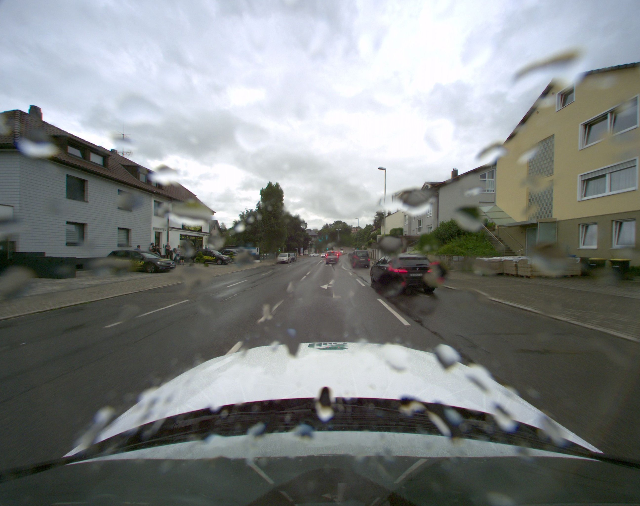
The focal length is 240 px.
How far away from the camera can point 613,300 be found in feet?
22.3

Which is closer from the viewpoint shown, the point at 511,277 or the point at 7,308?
the point at 7,308

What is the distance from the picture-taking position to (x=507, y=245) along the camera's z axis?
723 inches

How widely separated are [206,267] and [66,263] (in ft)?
32.3

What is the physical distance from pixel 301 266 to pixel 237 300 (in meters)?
19.5

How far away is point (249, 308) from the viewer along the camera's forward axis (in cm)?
680

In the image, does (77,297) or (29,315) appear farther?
(77,297)

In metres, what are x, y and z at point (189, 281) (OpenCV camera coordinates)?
(-7.48, 1.64, 13.23)

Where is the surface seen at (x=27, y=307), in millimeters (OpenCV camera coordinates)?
(-8342, 1556, 6726)

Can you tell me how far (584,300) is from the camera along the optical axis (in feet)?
22.7

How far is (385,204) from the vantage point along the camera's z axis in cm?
2505

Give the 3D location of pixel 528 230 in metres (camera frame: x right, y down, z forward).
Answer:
(14.21, -1.43, 16.73)

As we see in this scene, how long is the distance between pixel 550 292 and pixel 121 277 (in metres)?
19.7

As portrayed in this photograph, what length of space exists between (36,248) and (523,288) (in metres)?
23.7

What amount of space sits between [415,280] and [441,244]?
15.3 meters

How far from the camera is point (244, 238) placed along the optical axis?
1452 inches

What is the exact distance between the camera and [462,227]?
20138 millimetres

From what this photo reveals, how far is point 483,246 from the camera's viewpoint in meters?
18.3

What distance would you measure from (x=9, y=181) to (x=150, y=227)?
927 centimetres

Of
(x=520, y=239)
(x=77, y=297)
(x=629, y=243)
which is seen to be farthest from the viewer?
(x=520, y=239)

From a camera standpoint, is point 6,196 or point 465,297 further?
point 6,196

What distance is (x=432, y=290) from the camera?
767 centimetres

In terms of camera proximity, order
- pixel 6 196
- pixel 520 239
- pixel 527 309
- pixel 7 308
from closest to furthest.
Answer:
pixel 527 309
pixel 7 308
pixel 6 196
pixel 520 239
